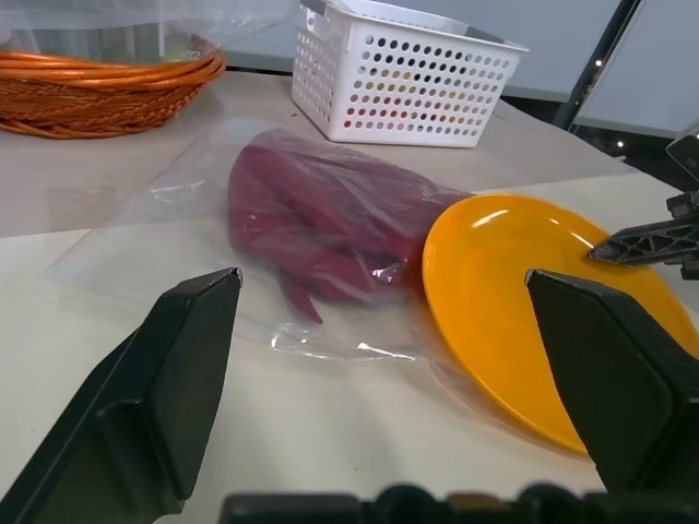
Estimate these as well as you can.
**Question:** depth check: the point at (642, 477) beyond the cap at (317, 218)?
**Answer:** no

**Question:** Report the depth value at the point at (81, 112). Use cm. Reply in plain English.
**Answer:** From where the picture was taken, the point at (81, 112) is about 33.2 cm away.

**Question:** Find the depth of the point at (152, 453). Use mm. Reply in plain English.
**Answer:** Along the camera's viewing axis, the point at (152, 453) is 63 mm out.

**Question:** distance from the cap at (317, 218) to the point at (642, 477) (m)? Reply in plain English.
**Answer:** The Euclidean distance from the cap at (317, 218) to the point at (642, 477) measures 0.216 m.

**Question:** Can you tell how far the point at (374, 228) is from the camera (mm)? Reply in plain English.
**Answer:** The point at (374, 228) lies at roughly 271 mm from the camera.

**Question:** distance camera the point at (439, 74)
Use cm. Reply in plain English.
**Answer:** The point at (439, 74) appears at a camera distance of 48.5 cm.

